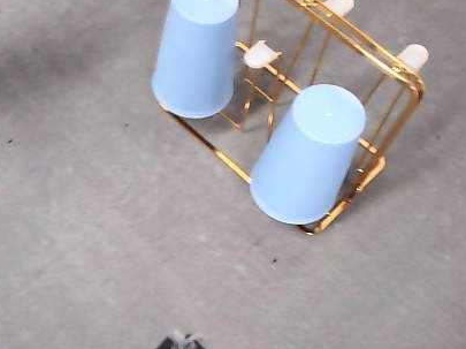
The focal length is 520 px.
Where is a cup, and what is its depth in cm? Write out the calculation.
Location: (195, 63)
Endpoints: (160, 43), (235, 48)
Size in the image = √((235 - 160)² + (48 - 43)²) = 75 px
Physical size ≈ 6.5 cm
Distance = focal length × physical size / size in the image = 520 × 6.5 / 75 = 45.1 cm
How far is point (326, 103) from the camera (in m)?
0.40
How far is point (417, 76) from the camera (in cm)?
38.3
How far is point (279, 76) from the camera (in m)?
0.58
